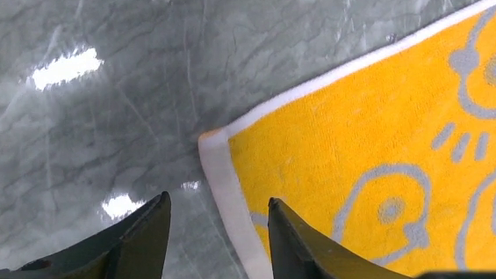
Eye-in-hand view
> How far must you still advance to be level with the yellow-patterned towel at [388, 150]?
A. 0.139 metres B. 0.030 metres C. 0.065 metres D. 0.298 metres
C.
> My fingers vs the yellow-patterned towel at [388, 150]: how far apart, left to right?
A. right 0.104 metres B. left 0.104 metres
A.
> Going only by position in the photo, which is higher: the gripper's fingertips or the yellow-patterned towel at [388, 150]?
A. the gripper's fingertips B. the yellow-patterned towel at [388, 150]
B.
